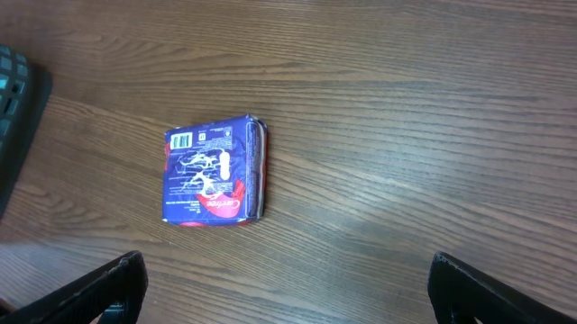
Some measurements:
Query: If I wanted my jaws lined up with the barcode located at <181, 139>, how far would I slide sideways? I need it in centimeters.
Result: 13.0 cm to the left, approximately.
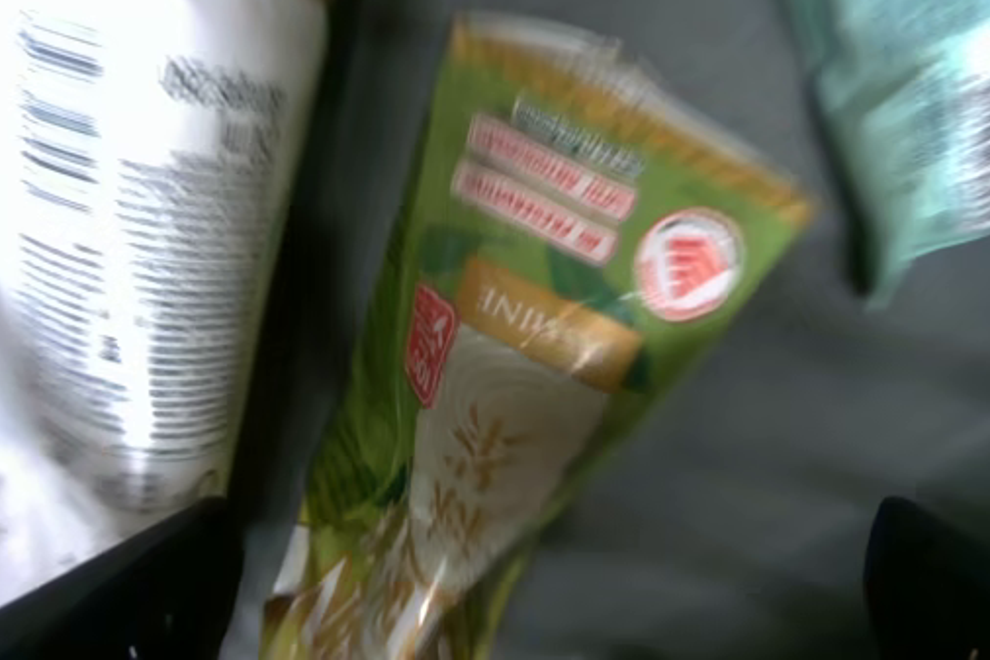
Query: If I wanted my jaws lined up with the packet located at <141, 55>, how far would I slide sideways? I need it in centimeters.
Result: 5.1 cm to the left, approximately.
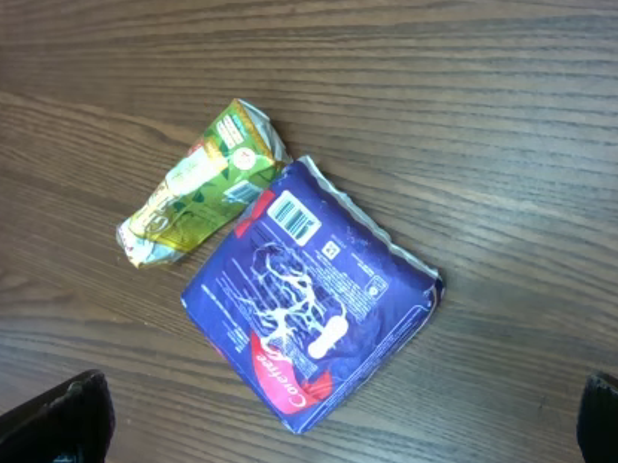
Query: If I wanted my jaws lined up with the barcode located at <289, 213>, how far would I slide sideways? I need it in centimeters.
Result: 3.3 cm to the left, approximately.
